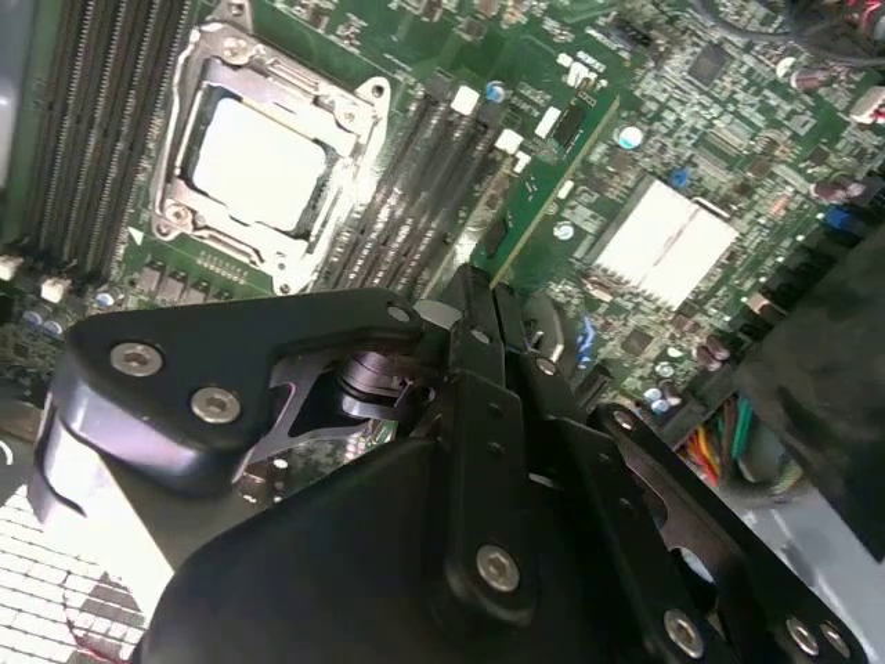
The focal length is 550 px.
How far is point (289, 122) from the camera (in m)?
0.206
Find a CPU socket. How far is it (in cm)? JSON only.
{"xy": [268, 144], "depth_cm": 20.8}
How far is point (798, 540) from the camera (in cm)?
20.4
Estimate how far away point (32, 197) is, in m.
0.223
